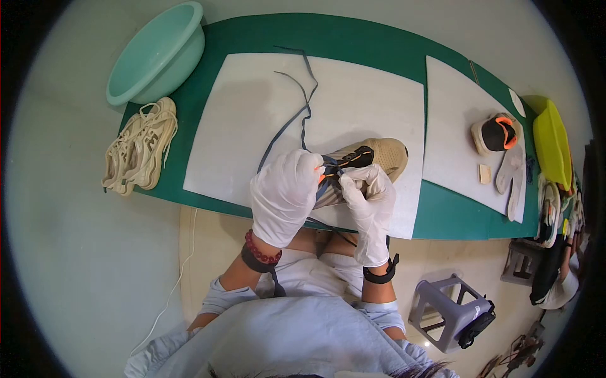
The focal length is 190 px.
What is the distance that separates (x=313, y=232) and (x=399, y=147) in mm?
393

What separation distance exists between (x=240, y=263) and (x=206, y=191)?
6.81 inches

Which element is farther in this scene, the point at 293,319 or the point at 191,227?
the point at 191,227

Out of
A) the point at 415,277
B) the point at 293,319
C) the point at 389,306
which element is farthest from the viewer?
the point at 415,277

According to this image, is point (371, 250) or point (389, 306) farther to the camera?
point (389, 306)

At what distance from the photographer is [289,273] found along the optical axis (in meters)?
0.482

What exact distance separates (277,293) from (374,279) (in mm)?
221

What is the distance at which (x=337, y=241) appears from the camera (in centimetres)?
56.0

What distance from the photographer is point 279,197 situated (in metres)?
0.230

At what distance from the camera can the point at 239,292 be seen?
0.291 m

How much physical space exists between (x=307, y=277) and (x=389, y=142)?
1.243 feet

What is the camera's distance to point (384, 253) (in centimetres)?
27.1

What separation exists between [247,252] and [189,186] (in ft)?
0.730

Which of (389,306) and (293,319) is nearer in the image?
(293,319)

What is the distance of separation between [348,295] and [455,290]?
118.8cm

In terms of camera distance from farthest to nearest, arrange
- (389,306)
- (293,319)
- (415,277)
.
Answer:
(415,277) → (389,306) → (293,319)

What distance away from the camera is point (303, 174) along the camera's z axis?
0.228m

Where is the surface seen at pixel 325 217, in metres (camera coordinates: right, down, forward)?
(0.043, 0.056, 0.362)

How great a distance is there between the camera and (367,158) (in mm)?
293

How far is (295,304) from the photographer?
267mm

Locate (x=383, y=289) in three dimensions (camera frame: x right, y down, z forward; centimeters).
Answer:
(14.7, 18.2, 29.2)

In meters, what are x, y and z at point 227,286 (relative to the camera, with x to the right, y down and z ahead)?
(-0.135, 0.179, 0.300)

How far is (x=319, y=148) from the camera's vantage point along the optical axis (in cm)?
36.8
